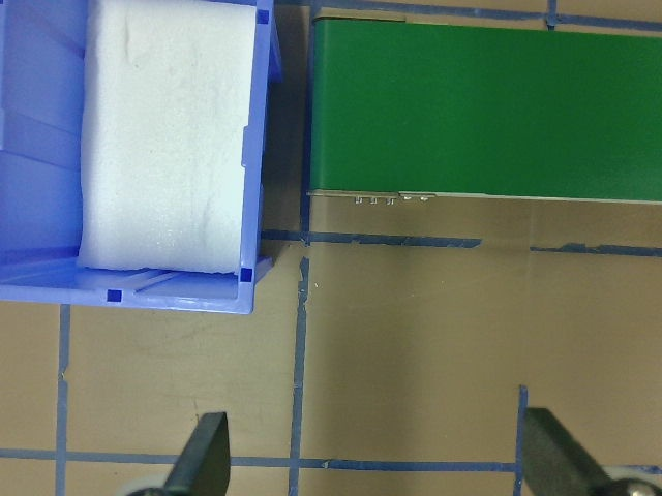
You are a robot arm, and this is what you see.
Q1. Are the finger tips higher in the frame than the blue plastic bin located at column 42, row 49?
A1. No.

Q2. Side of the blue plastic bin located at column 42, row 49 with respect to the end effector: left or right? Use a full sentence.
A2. From the hand's current position, the blue plastic bin is to the left.

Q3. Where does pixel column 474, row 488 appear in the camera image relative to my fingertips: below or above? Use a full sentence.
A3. Pixel column 474, row 488 appears below the fingertips in the camera image.

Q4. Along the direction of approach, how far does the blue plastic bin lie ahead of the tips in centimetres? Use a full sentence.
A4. The along-axis distance from the fingertips to the blue plastic bin works out to 24.9 centimeters.

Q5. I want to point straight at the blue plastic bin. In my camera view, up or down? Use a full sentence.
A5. In the camera picture, the jaws need to travel toward the blue plastic bin by going up.

